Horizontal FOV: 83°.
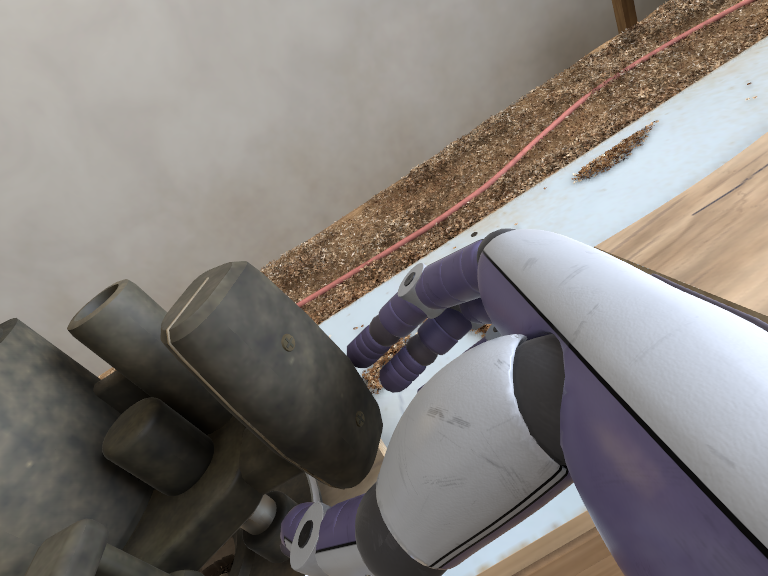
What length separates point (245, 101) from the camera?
1.92 meters

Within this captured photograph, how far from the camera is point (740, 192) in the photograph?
259 mm

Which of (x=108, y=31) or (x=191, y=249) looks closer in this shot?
(x=108, y=31)

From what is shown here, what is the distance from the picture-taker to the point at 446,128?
2.18 metres

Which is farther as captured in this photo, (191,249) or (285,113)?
(191,249)

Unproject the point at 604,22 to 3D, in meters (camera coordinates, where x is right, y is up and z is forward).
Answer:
(1.082, 1.303, 2.124)

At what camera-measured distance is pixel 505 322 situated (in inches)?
4.06

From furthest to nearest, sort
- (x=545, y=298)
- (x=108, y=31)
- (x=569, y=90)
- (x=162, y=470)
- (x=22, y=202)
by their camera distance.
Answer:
1. (x=22, y=202)
2. (x=108, y=31)
3. (x=569, y=90)
4. (x=162, y=470)
5. (x=545, y=298)

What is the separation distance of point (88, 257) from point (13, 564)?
7.581ft

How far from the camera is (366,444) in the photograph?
185mm

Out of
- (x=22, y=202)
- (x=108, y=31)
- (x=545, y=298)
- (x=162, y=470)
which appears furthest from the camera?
(x=22, y=202)

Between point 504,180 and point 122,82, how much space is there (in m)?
1.91

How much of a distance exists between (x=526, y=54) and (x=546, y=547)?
2360 mm

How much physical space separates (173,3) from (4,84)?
73.2cm

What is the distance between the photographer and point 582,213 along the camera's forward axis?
36.6 cm

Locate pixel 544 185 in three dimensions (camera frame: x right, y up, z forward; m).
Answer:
(0.159, 0.101, 0.428)

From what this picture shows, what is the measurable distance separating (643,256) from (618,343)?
229mm

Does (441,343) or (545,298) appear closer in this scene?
(545,298)

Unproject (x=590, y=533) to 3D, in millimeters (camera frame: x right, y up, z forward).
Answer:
(101, -120, 211)

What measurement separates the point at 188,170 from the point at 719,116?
204.6 centimetres

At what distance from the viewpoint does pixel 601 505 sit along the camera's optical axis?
6.0cm

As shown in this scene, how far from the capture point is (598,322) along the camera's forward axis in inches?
2.89

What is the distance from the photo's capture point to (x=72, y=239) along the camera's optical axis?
2.01 metres
